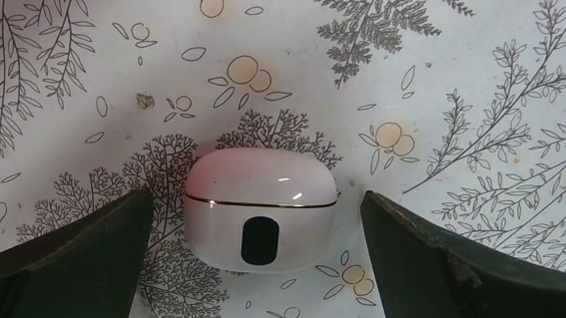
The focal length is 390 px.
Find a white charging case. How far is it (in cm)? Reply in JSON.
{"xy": [259, 203], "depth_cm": 12.9}
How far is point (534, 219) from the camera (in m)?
0.16
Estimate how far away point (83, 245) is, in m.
0.10
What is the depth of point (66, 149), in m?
0.14
